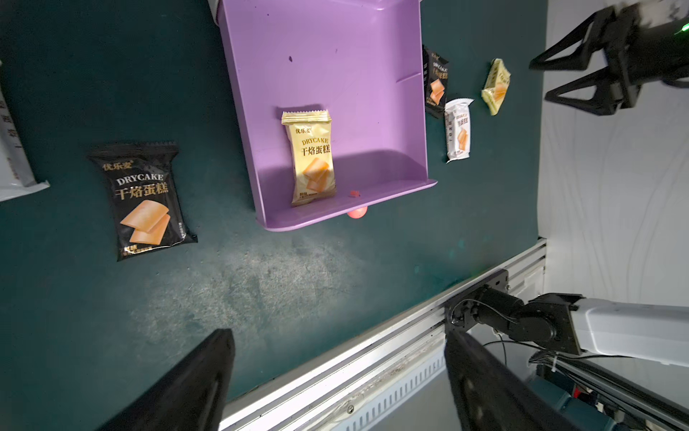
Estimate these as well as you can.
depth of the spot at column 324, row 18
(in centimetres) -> It's 24.4 cm away.
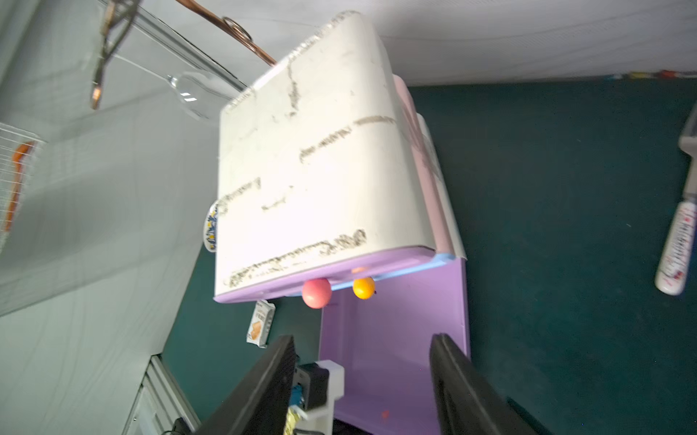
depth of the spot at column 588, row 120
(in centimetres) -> It's 30.0 cm away.
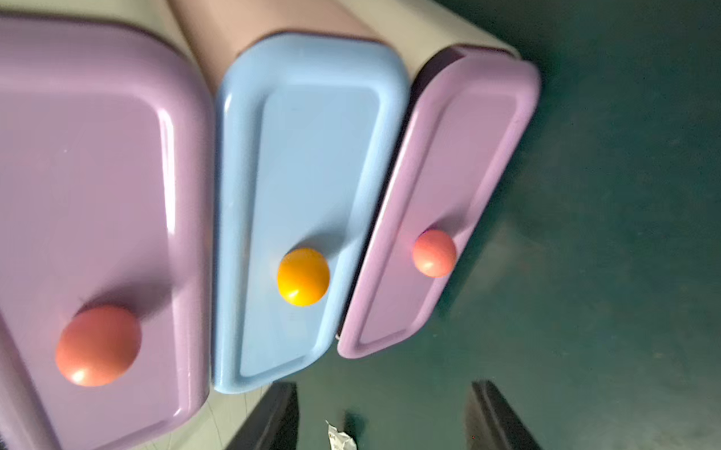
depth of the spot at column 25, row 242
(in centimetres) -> It's 11.5 cm away.
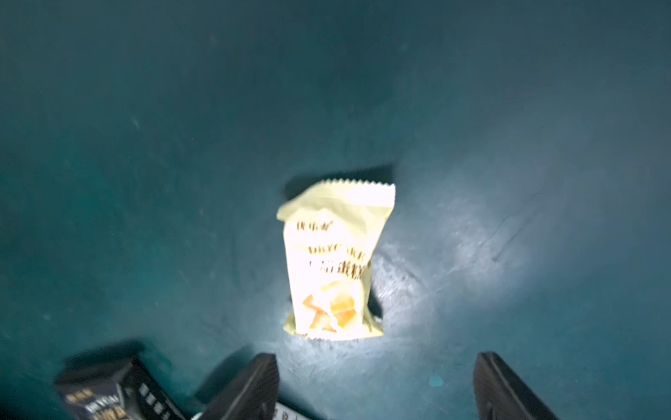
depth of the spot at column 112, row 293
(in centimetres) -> It's 17.7 cm away.
